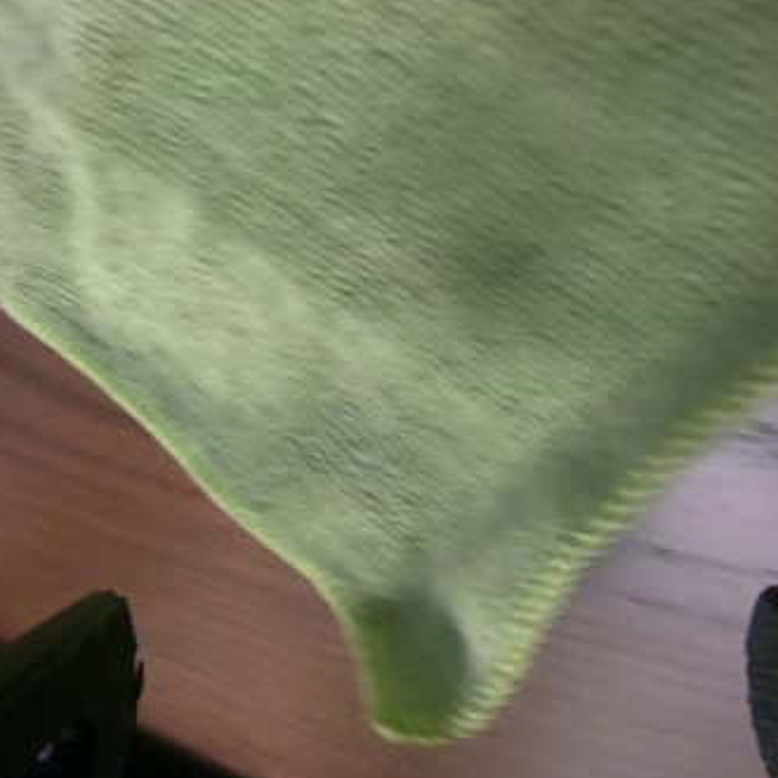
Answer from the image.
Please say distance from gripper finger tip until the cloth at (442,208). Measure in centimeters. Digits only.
6.3
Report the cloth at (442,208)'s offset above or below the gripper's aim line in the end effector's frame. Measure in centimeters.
up: 4.5
